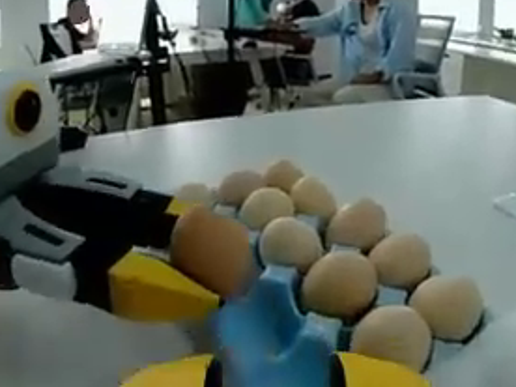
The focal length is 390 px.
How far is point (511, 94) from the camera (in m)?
2.884
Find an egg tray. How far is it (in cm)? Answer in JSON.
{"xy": [277, 346], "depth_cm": 19.5}
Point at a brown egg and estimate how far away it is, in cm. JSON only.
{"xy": [212, 243], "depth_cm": 17.6}
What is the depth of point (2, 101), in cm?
16.4
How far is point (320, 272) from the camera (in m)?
0.216
